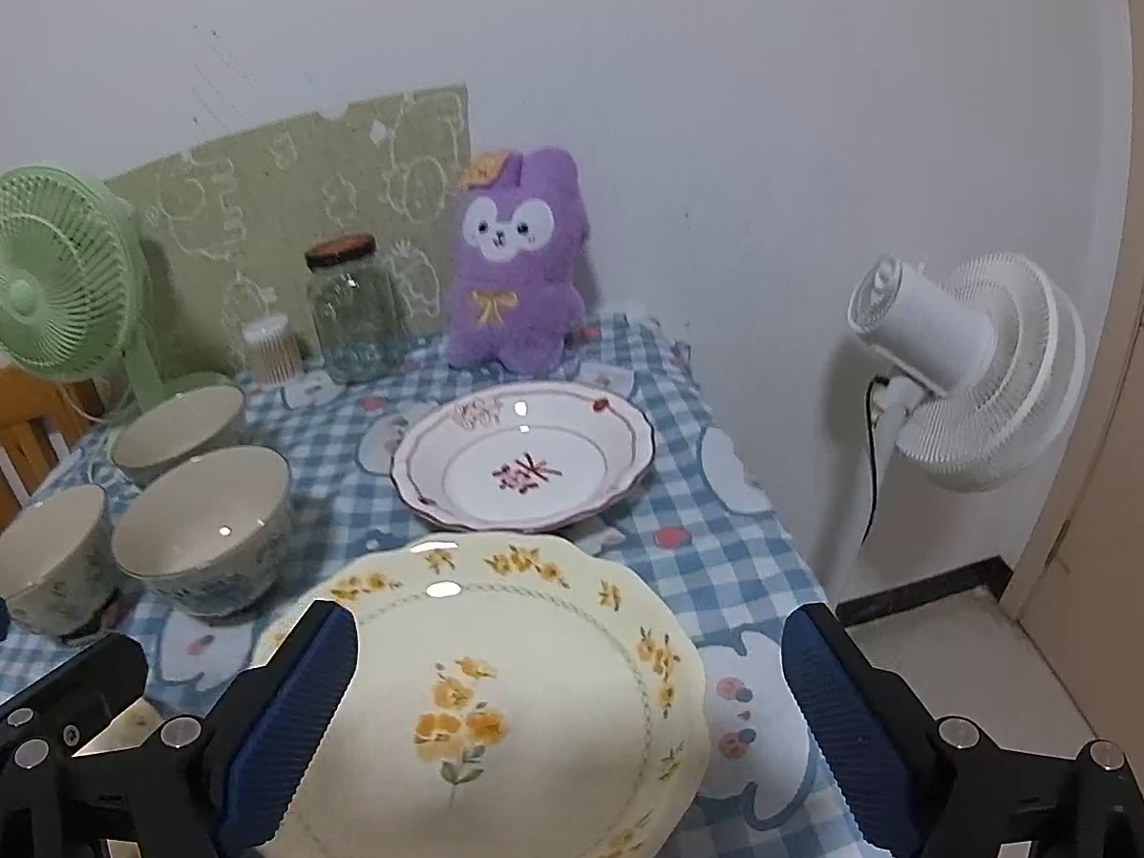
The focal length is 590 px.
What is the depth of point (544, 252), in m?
0.517
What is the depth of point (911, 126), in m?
0.571
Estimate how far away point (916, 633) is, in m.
1.060
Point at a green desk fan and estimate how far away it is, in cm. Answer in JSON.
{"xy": [82, 265], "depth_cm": 34.1}
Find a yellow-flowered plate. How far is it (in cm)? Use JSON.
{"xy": [512, 752], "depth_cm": 23.3}
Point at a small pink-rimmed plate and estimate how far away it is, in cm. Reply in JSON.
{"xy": [543, 454], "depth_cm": 43.1}
